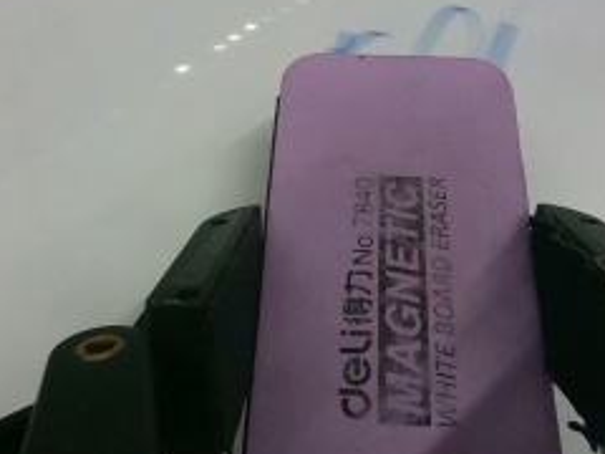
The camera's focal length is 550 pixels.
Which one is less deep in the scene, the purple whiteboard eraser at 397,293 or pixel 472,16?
The purple whiteboard eraser at 397,293
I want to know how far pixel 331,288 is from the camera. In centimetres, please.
About 8.5 cm
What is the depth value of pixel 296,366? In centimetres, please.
About 8.0 cm
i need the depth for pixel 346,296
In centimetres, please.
About 8.4 cm
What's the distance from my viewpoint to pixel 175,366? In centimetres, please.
About 7.0 cm
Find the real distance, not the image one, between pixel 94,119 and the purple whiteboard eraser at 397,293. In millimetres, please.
About 104 mm
